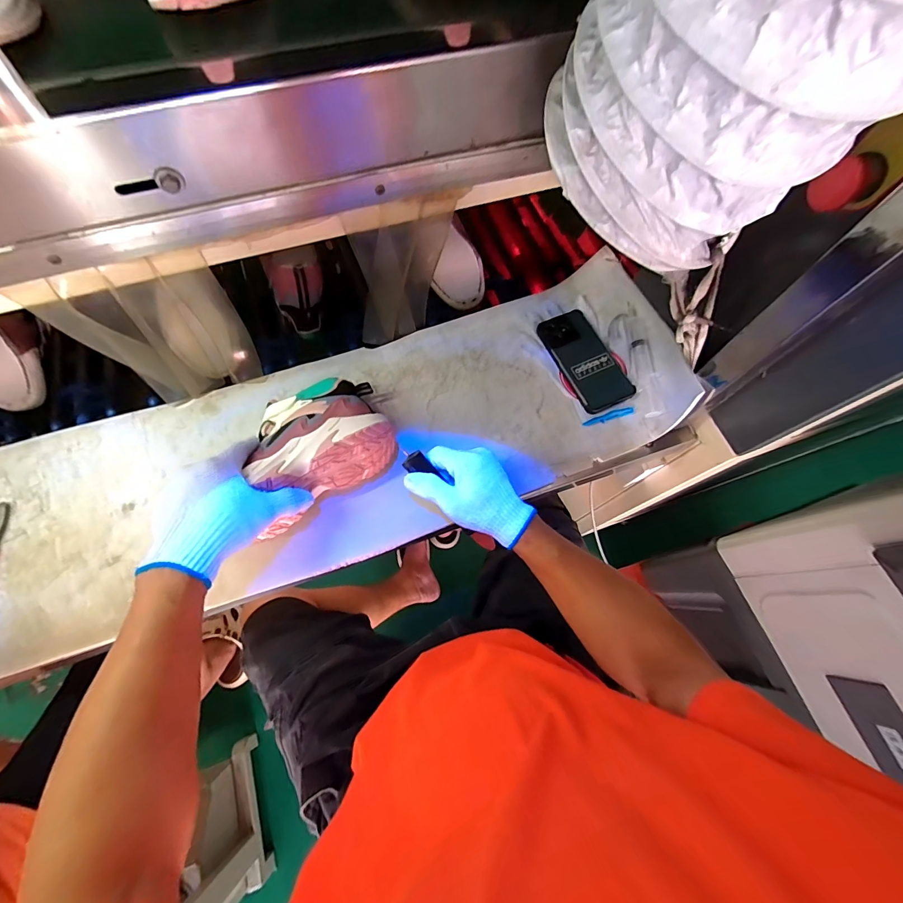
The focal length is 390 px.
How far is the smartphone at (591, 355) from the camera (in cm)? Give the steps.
Opposite edges: (555, 316), (614, 406)
True size across the line of sight ≈ 15.9 cm
Size in pixels = √((614 − 555)² + (406 − 316)²) = 108 px
Depth = focal length × true size / size in pixels = 390 × 15.9 / 108 = 57.4 cm
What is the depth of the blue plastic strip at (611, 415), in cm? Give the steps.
Opposite edges: (582, 424), (634, 408)
True size across the line of sight ≈ 7.8 cm
Size in pixels = √((634 − 582)² + (424 − 408)²) = 54 px
Depth = focal length × true size / size in pixels = 390 × 7.8 / 54 = 56.3 cm
